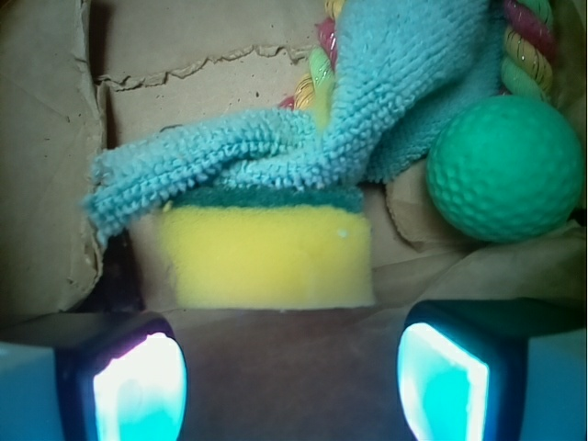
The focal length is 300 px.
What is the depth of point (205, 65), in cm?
11.6
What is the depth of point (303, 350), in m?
0.107
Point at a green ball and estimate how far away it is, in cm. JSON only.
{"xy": [505, 164], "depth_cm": 6.9}
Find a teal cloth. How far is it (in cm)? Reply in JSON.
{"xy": [417, 60], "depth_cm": 7.6}
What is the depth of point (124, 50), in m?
0.118
